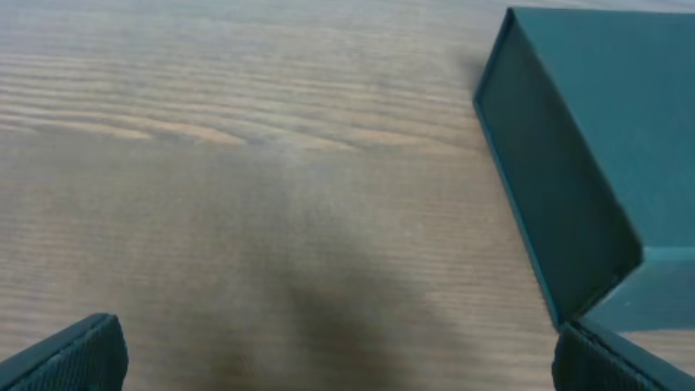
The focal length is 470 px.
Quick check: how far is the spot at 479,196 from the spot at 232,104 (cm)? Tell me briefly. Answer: 18.2 cm
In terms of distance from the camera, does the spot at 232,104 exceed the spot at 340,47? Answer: No
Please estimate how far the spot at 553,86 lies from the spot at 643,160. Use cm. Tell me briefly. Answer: Straight line: 5.9 cm.
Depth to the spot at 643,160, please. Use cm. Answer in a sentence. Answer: The depth is 22.0 cm.
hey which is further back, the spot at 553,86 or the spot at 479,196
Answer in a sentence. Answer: I think the spot at 479,196.
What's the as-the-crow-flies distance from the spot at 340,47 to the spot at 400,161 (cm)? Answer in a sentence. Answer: I'd say 12.9 cm.
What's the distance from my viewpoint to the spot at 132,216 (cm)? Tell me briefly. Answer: Depth: 26.9 cm.
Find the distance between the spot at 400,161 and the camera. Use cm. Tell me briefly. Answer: 31.5 cm.
